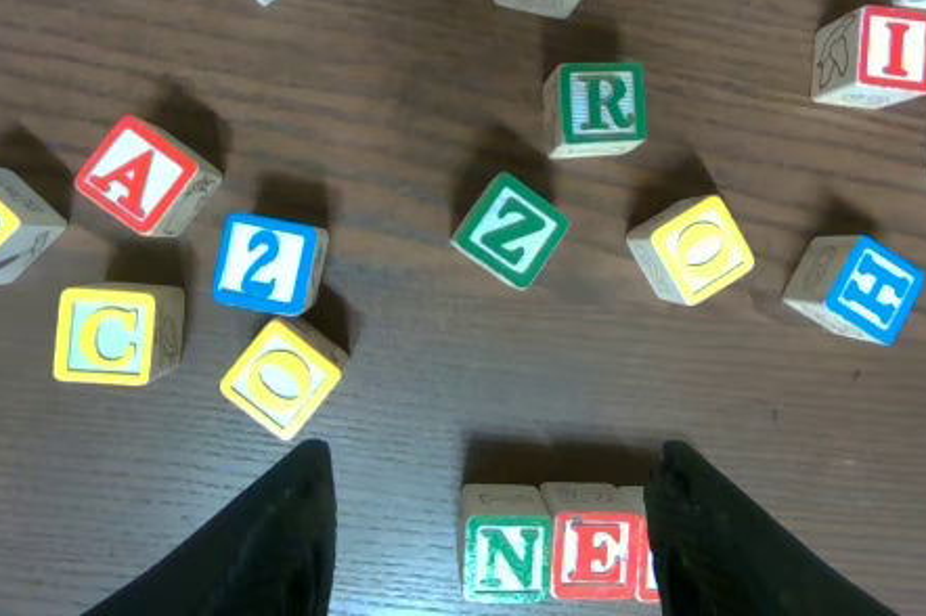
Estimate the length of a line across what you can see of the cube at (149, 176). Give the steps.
True size ~ 3.3 cm
Edge pixels: (116, 221), (177, 139)
Size in pixels = sqrt((177 - 116)**2 + (221 - 139)**2) = 102 px
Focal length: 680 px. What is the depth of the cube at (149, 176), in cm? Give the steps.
Depth = focal length * true size / size in pixels = 680 * 3.3 / 102 = 22.0 cm
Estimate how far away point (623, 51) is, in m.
0.266
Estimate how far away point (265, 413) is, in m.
0.221
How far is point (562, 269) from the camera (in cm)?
26.3
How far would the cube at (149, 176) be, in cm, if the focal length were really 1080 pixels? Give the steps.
Depth = focal length * true size / size in pixels = 1080 * 3.3 / 102 = 34.9 cm
